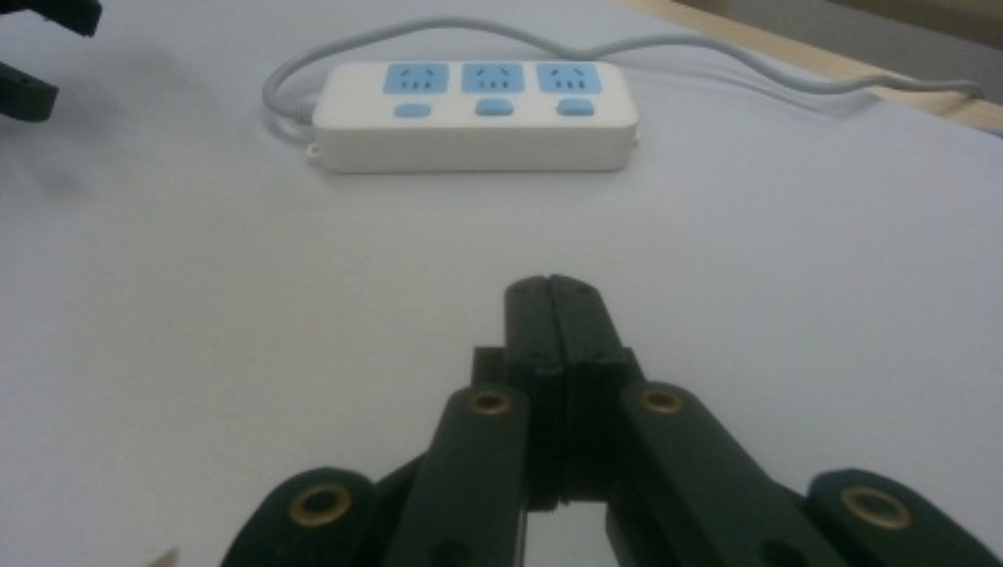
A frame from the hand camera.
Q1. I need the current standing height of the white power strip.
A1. 32 millimetres

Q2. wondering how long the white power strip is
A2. 164 millimetres

